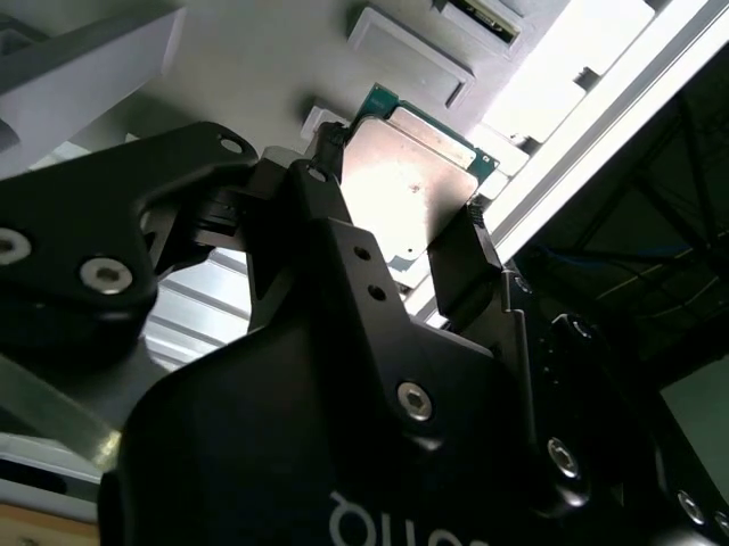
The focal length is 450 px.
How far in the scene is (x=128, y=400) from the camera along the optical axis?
0.202 feet

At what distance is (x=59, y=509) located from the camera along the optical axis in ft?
2.931

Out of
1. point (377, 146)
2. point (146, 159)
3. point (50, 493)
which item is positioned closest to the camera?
point (146, 159)

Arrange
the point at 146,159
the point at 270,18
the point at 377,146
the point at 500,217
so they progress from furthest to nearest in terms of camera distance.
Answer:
the point at 500,217, the point at 270,18, the point at 377,146, the point at 146,159

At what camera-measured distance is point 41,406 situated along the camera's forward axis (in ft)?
0.195

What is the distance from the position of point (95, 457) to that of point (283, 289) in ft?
0.156

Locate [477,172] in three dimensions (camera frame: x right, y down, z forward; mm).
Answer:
(37, -32, 144)

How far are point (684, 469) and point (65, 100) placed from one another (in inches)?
7.26

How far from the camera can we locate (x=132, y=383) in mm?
64

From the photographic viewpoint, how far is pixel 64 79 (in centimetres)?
12.7

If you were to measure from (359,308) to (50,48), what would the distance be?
0.125m

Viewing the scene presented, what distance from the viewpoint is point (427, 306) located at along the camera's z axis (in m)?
0.314

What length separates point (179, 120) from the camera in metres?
0.226

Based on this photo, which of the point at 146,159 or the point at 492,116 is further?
the point at 492,116

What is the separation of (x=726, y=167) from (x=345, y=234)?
137.3 cm

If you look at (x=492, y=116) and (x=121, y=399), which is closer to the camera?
(x=121, y=399)

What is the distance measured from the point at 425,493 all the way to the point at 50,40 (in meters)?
0.156

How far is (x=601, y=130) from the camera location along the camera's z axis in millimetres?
230

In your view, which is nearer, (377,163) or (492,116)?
(377,163)

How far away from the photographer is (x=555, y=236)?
122.1cm

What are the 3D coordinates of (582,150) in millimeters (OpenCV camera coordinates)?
(117, -64, 238)

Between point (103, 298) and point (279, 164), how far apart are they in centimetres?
6.9

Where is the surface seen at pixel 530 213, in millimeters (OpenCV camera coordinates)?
(97, -34, 261)
